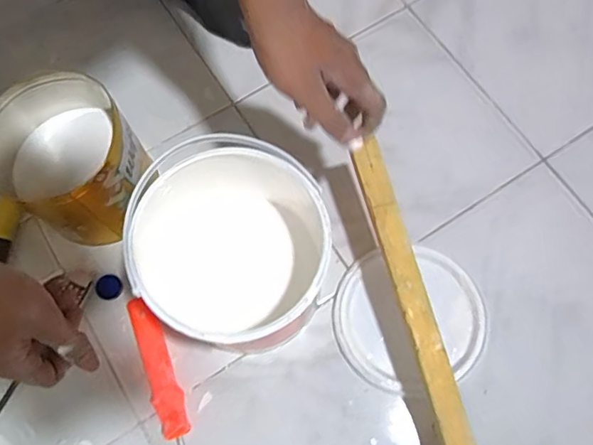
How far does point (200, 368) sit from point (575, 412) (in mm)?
437

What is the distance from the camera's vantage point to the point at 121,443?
586 mm

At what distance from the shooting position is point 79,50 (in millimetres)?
753

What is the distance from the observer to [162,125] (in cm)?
71.7

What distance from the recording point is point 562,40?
76.1 cm

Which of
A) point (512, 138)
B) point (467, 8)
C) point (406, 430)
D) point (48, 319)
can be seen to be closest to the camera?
point (48, 319)

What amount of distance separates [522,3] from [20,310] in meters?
0.777

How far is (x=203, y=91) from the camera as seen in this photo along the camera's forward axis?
73.8 centimetres

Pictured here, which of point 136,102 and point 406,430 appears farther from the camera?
point 136,102

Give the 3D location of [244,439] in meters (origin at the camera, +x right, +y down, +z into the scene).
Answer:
(-0.059, 0.244, 0.586)

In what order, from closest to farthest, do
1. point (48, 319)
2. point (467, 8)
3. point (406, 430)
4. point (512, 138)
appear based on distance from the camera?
point (48, 319)
point (406, 430)
point (512, 138)
point (467, 8)

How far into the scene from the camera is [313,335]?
62.1cm

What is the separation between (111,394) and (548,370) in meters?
0.514

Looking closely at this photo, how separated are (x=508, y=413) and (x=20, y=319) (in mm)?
516

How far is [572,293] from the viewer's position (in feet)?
2.124

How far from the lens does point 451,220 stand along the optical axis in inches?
26.95

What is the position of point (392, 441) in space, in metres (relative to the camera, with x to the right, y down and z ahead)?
(0.106, 0.243, 0.580)

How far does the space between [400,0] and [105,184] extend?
0.521 metres

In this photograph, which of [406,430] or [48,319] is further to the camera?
[406,430]

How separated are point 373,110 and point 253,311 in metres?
0.253

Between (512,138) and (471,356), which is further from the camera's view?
(512,138)

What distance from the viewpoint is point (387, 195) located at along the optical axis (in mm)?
560

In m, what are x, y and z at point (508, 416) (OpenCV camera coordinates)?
(0.242, 0.221, 0.596)
